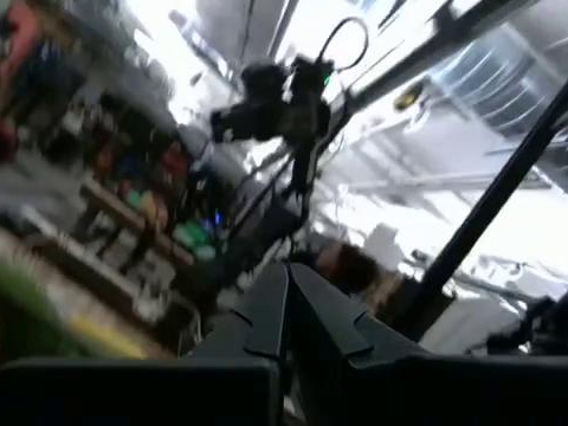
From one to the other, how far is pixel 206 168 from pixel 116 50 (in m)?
1.920

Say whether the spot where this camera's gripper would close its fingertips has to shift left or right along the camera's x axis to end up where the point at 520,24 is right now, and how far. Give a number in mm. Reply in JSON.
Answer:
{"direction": "right", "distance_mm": 1175}

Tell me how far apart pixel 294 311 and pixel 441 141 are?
3590 millimetres

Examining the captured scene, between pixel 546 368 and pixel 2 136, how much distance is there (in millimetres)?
4586

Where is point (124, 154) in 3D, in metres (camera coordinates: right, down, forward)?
(-2.051, -0.753, 4.789)

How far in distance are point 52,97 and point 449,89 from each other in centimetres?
433.8

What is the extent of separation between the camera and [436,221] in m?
4.030

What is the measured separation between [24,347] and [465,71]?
255.5cm

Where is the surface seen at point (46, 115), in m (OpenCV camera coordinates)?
(-2.884, -1.188, 4.433)

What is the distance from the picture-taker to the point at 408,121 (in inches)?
135.28

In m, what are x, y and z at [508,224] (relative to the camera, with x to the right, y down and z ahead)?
(1.959, 0.100, 3.496)

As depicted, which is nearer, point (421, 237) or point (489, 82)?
point (489, 82)

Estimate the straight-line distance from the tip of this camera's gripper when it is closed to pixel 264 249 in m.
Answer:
0.691

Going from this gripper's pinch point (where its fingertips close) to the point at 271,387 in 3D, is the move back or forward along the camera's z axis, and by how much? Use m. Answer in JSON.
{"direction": "back", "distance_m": 0.074}

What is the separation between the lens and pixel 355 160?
4.192 m

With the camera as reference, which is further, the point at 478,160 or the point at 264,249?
the point at 478,160

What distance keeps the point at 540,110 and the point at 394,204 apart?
2.064 metres

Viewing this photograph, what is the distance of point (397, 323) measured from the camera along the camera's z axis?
2.497 ft

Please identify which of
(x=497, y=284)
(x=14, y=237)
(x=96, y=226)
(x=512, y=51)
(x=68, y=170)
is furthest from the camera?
(x=68, y=170)

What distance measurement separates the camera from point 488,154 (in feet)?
10.380

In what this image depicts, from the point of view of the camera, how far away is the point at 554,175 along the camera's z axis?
2.379m

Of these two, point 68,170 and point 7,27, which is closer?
point 7,27

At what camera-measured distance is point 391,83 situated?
8.117ft

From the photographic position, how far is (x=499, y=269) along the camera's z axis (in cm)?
373.6

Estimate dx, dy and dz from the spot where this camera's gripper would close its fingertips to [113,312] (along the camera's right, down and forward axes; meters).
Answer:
(-0.311, 0.161, 0.558)

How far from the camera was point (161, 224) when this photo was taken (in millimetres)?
1786

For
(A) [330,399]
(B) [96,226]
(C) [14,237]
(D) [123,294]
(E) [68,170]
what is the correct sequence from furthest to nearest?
(E) [68,170] → (B) [96,226] → (D) [123,294] → (C) [14,237] → (A) [330,399]
